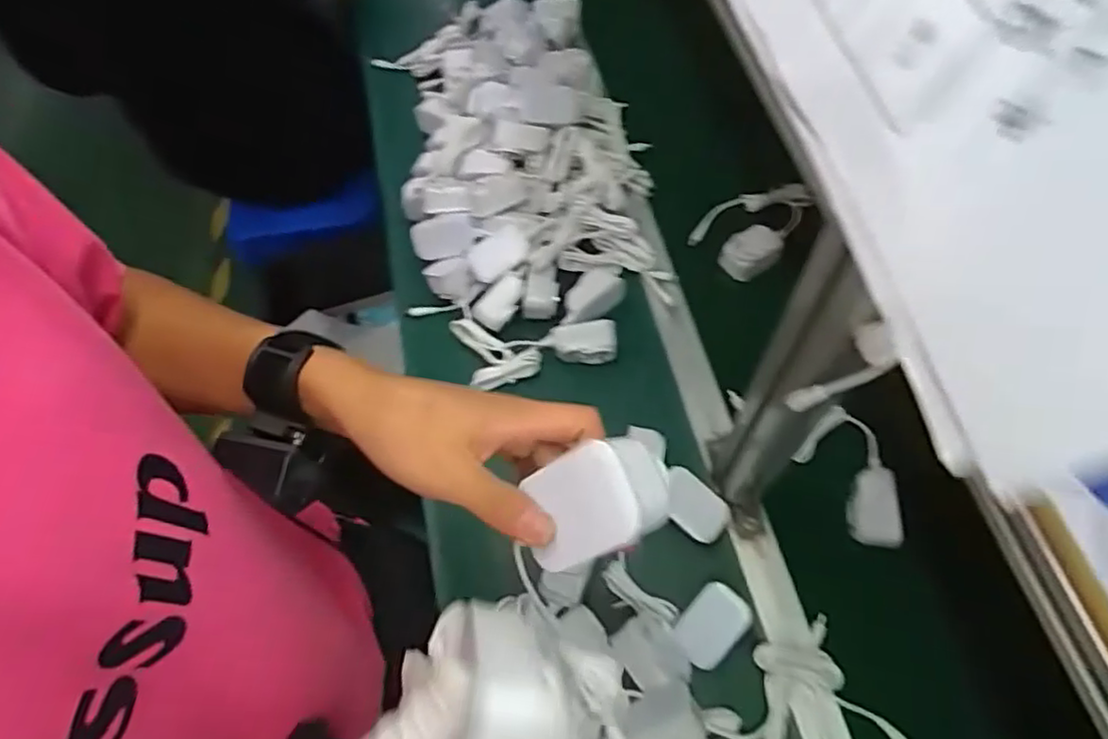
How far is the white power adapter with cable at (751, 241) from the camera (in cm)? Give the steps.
Endpoints: (802, 184), (728, 277)
Actual size ≈ 14.5 cm
Size in pixels = sqrt((802 - 728)^2 + (277 - 184)^2) = 119 px
Focal length ≈ 660 px
Depth = focal length * actual size / size in pixels = 660 * 14.5 / 119 = 80.4 cm
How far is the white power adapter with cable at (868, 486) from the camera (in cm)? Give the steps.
Endpoints: (815, 424), (903, 541)
Actual size ≈ 14.4 cm
Size in pixels = sqrt((903 - 815)^2 + (541 - 424)^2) = 146 px
Depth = focal length * actual size / size in pixels = 660 * 14.4 / 146 = 65.1 cm
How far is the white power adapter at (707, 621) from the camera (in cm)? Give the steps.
Endpoints: (740, 596), (687, 660)
Actual size ≈ 7.5 cm
Size in pixels = sqrt((740 - 687)^2 + (660 - 596)^2) = 83 px
Depth = focal length * actual size / size in pixels = 660 * 7.5 / 83 = 59.6 cm
